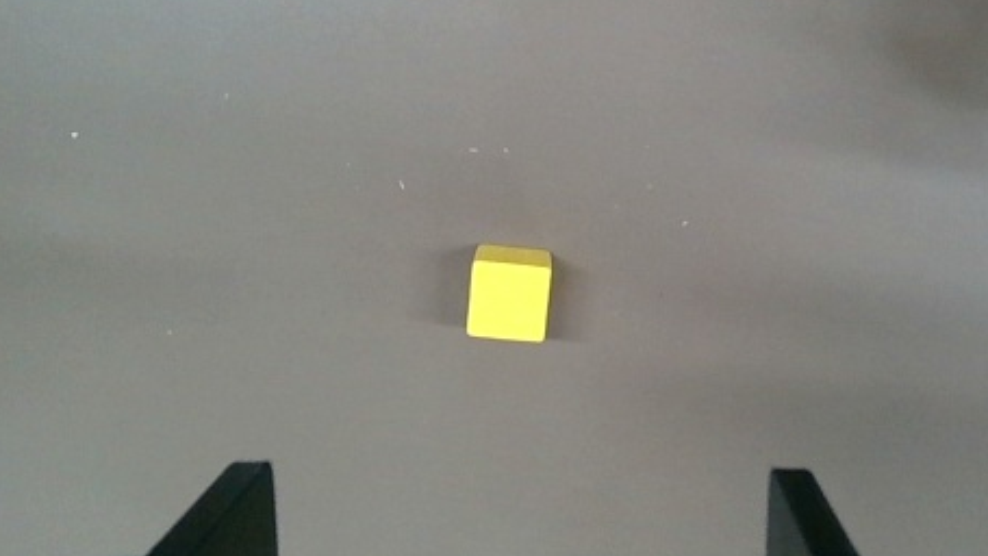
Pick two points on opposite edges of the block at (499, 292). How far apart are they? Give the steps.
True span ≈ 4.9 cm
Opposite edges: (469, 289), (547, 297)
Apparent span = √((547 − 469)² + (297 − 289)²) = 78 px
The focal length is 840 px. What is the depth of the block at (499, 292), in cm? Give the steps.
Depth = focal length × true span / apparent span = 840 × 4.9 / 78 = 52.8 cm
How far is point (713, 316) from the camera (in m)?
0.59
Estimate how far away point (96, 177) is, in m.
0.56
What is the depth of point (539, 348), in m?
0.59
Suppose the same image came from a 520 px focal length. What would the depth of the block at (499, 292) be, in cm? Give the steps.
Depth = focal length × true span / apparent span = 520 × 4.9 / 78 = 32.7 cm
